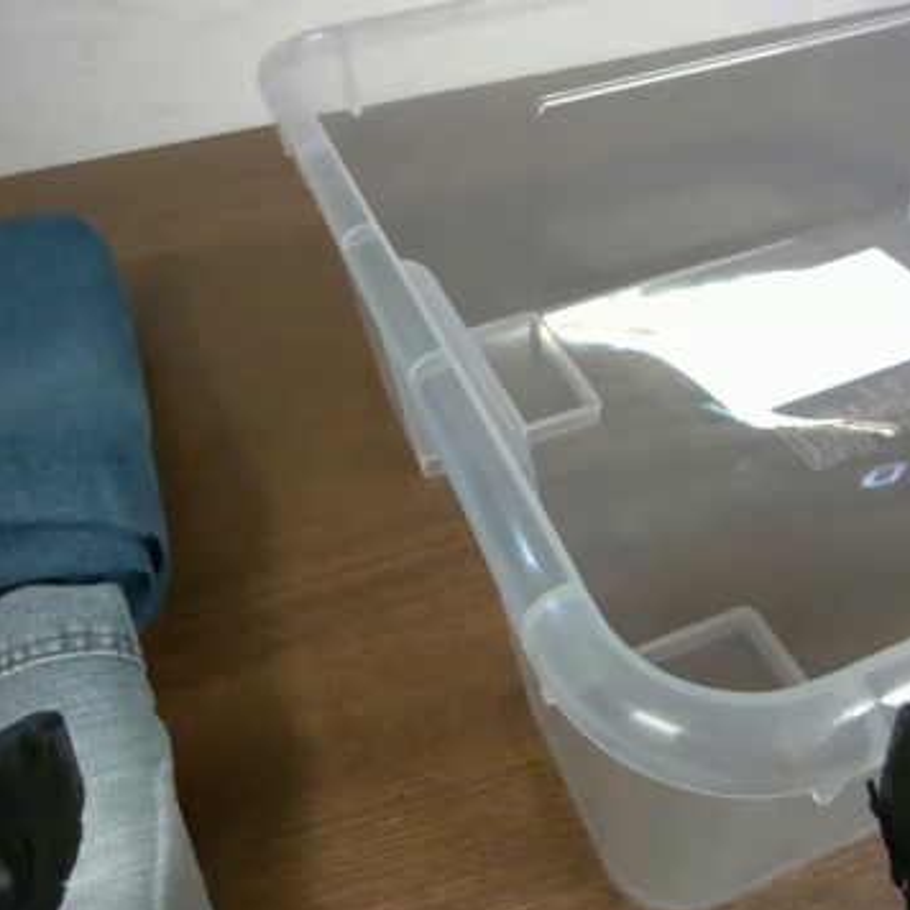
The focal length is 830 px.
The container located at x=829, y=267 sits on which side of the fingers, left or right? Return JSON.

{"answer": "right"}

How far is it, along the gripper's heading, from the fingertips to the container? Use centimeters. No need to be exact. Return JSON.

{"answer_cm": 32}

